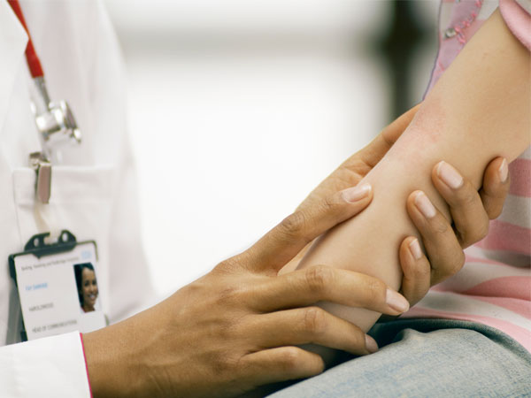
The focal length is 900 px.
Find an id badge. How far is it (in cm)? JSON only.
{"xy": [57, 287], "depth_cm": 71.8}
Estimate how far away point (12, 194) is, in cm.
69.0
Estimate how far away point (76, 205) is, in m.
0.765
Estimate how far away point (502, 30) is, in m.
0.555
